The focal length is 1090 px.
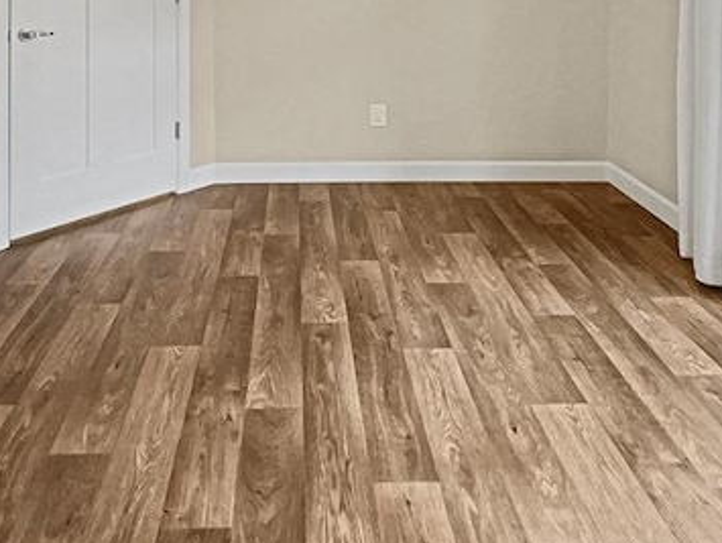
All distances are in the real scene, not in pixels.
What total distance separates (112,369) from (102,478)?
2.49ft

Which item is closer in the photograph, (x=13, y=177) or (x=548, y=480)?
(x=548, y=480)

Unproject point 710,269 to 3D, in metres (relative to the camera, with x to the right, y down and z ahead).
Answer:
(1.31, -0.01, 4.14)

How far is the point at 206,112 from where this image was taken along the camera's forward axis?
239 inches

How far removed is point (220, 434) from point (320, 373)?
0.51 metres

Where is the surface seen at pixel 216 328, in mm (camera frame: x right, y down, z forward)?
(-484, 190, 3626)

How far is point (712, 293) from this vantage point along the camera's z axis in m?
4.08

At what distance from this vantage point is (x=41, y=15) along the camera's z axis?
15.6 feet

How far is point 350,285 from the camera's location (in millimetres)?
4145

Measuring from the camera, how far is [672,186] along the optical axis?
207 inches

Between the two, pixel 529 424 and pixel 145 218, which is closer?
pixel 529 424

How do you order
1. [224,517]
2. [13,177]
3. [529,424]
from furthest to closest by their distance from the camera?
[13,177], [529,424], [224,517]

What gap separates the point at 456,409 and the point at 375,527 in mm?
707

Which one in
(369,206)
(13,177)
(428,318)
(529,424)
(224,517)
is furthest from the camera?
(369,206)

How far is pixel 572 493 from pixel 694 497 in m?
0.27

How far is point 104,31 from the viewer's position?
17.0 ft

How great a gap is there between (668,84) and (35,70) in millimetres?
2983

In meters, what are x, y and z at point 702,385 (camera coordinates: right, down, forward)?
(0.97, 0.32, 3.16)

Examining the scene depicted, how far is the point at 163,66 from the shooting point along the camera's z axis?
222 inches

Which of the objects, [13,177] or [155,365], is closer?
[155,365]

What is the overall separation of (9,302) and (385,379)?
155 centimetres

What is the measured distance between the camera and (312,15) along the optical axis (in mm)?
6116

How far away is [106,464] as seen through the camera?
260cm
